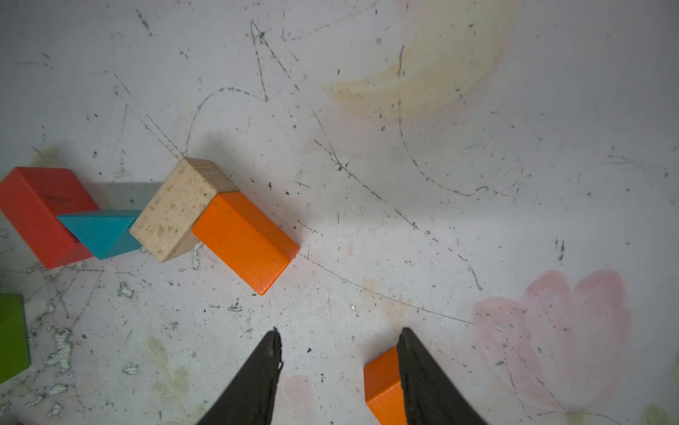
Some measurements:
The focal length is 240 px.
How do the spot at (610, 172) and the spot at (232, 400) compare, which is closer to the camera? the spot at (232, 400)
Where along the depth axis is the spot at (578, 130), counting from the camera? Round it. roughly 6 in
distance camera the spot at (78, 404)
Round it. roughly 8 in
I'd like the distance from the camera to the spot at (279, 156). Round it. roughly 7 in
